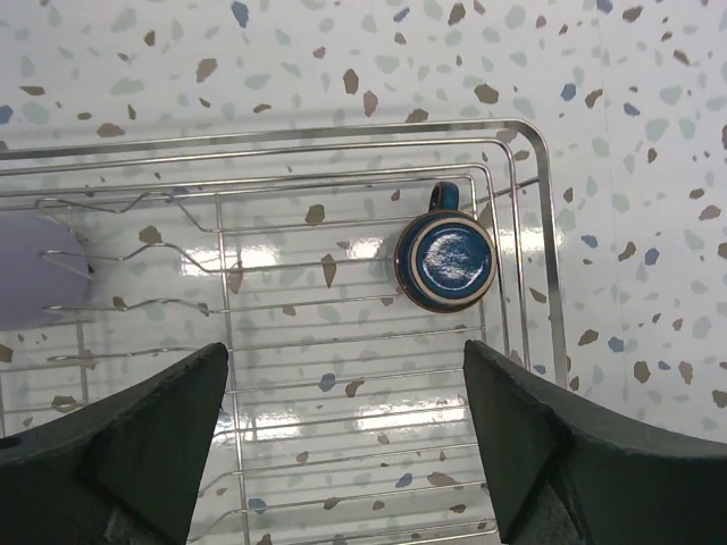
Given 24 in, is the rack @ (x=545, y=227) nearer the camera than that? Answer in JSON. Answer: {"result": true}
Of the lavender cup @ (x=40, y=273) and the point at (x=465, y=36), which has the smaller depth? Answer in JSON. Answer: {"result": "lavender cup @ (x=40, y=273)"}
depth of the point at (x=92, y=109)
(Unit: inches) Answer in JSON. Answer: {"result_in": 13.5}
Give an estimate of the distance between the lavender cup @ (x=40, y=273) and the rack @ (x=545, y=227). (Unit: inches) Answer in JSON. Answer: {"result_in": 12.3}
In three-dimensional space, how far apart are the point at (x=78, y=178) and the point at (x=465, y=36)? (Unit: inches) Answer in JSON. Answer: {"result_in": 13.0}
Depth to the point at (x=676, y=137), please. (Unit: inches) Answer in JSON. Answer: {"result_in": 14.8}
